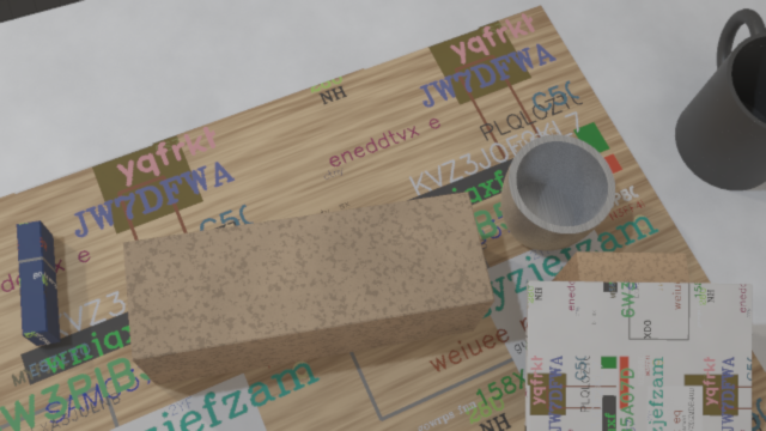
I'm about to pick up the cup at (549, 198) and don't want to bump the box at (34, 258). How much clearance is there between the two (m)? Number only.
0.281

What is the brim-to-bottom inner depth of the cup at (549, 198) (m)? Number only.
0.050

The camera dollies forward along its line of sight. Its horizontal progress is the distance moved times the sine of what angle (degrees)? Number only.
22

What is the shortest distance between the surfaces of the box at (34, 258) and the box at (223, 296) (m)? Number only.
0.054

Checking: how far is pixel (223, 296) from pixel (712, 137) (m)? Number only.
0.329

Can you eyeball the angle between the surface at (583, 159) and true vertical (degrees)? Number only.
1

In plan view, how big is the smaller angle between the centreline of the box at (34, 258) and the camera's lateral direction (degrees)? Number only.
78

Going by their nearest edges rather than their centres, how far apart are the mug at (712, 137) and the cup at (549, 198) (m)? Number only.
0.081

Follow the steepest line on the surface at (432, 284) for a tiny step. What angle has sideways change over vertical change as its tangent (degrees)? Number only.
90

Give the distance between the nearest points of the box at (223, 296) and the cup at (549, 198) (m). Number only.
0.030

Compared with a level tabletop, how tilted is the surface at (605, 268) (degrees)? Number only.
0

